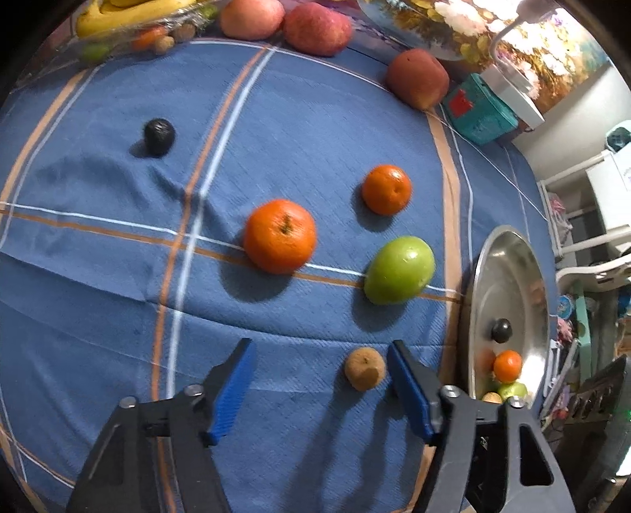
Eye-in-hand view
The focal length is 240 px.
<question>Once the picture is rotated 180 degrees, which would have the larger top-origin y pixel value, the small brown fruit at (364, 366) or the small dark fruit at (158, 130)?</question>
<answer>the small dark fruit</answer>
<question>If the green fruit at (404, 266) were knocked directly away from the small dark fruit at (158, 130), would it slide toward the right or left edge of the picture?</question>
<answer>right</answer>
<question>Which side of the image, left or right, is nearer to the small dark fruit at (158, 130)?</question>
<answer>left</answer>
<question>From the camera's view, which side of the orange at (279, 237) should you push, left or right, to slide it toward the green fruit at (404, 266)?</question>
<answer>left</answer>
